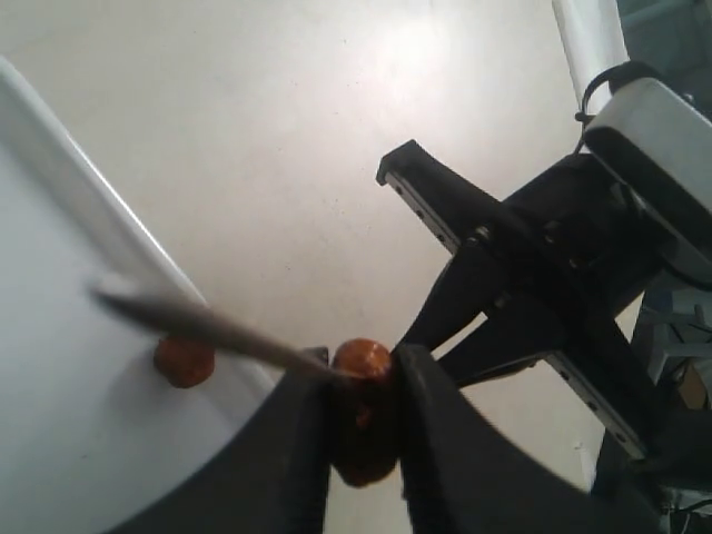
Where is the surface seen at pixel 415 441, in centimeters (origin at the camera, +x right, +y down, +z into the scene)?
(1.1, 3.5, 9.6)

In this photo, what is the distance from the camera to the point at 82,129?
0.23m

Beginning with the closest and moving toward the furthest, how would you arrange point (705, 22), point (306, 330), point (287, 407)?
1. point (287, 407)
2. point (306, 330)
3. point (705, 22)

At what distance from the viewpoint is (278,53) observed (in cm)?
31.2

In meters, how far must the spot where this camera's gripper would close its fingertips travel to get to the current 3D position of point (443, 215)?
0.09

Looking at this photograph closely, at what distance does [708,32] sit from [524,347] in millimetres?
1792

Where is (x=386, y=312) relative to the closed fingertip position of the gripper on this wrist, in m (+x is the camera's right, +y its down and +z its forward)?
(0.018, 0.012, 0.222)

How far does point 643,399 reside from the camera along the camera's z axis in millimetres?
172

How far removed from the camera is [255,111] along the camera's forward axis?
11.58 inches

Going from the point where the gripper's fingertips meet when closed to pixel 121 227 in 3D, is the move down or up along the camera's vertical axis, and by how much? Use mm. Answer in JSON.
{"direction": "up", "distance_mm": 38}

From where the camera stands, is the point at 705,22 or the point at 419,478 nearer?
the point at 419,478

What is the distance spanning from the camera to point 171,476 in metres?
0.23

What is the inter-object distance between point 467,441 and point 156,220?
0.20 m

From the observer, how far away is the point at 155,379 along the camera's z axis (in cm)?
23.2

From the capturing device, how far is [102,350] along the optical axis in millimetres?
220

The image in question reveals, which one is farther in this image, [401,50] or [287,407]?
[401,50]

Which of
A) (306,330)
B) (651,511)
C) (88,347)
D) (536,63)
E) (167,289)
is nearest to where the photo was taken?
(88,347)

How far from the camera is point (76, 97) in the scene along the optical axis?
0.754 ft

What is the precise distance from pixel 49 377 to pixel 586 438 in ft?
1.49

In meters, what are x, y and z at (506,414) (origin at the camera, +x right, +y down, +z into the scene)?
(0.115, 0.130, 0.416)

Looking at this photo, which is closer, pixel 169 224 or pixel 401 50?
pixel 169 224

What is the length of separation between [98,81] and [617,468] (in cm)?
50.8

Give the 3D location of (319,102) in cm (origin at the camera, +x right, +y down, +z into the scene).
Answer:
(-2.1, -8.3, 32.9)

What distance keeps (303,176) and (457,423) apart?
0.789 ft

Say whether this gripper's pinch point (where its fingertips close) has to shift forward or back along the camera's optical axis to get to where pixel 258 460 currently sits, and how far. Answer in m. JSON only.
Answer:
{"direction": "back", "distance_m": 0.044}

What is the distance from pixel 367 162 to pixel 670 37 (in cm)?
174.4

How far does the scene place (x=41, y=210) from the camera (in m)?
0.21
